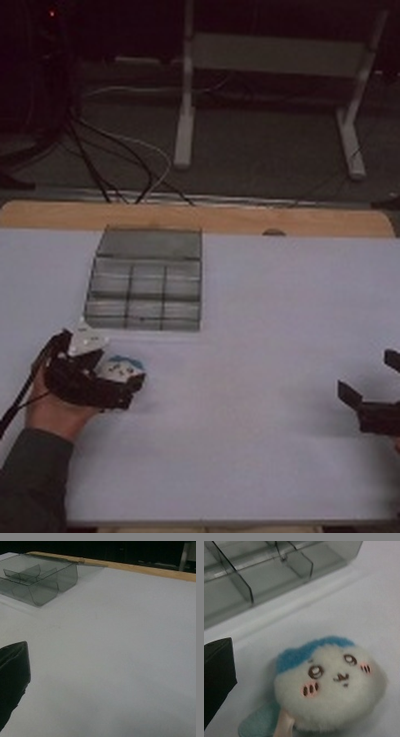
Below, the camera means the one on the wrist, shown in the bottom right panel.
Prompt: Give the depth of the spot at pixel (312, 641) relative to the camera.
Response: Roughly 11.1 cm.

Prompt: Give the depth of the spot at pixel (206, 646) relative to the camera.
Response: Roughly 7.7 cm.

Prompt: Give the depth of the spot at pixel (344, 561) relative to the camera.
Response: Roughly 18.3 cm.

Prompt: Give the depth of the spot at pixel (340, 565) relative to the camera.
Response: Roughly 18.3 cm.

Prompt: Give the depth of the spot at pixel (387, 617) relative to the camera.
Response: Roughly 16.0 cm.

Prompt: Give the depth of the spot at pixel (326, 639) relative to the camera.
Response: Roughly 11.1 cm.

